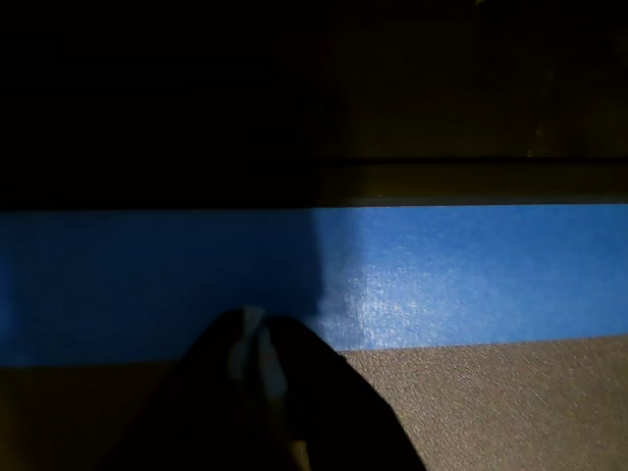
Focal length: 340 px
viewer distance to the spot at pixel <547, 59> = 99mm
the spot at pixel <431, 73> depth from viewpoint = 98mm
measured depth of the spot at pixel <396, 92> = 99mm
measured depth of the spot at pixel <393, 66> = 98mm
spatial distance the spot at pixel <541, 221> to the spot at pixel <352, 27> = 82mm
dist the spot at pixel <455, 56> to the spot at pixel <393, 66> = 18mm
